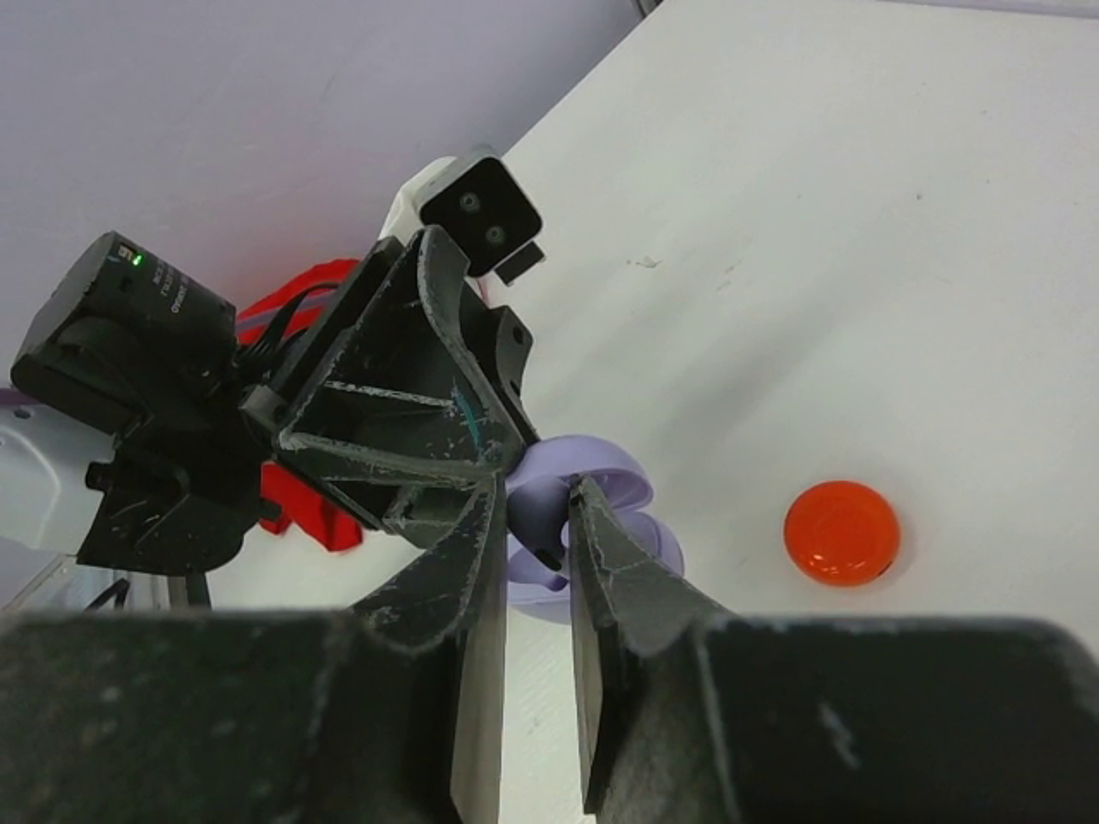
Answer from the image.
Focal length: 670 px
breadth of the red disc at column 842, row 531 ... 4.8 cm
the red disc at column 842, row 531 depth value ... 30.0 cm
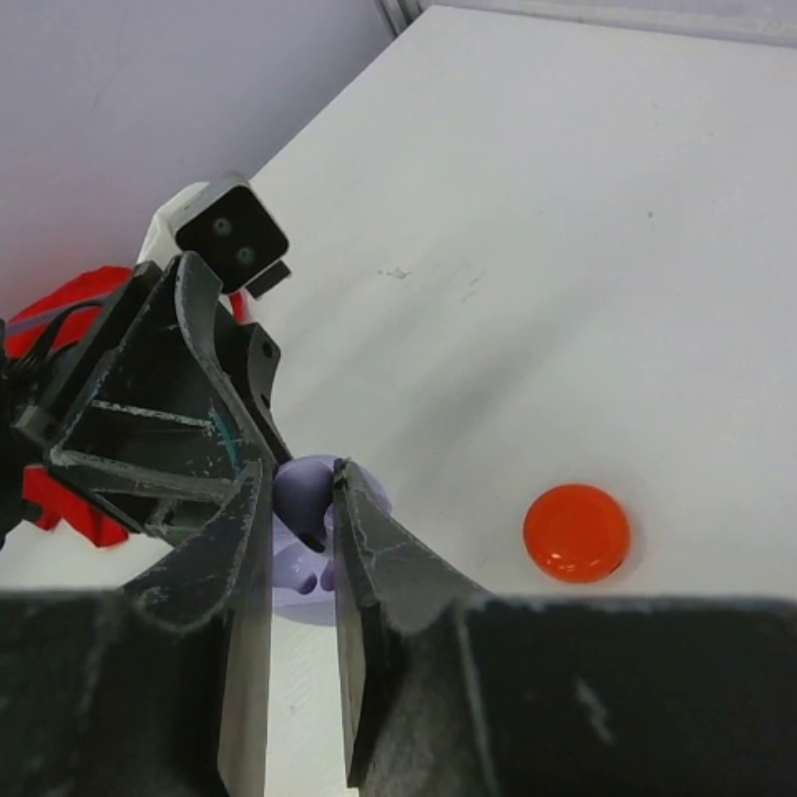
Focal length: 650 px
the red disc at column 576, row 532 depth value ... 31.0 cm
